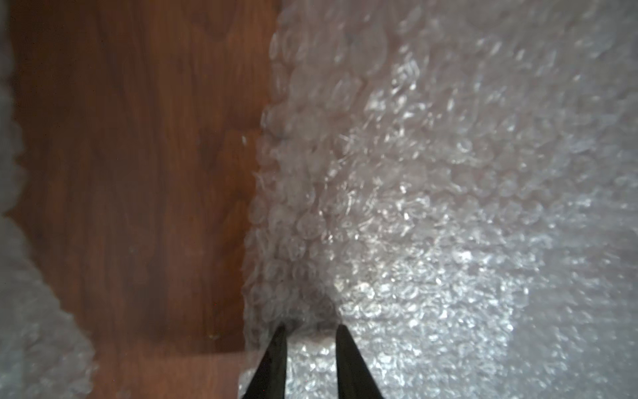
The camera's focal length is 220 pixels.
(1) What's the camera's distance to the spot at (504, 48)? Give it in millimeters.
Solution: 68 mm
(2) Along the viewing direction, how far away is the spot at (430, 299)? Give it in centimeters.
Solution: 9.8 cm
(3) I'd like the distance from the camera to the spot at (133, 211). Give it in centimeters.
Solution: 7.1 cm
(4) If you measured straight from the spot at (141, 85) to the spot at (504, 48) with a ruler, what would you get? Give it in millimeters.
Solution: 107 mm
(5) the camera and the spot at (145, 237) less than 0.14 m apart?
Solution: yes
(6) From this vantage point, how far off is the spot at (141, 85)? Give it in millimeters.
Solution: 61 mm
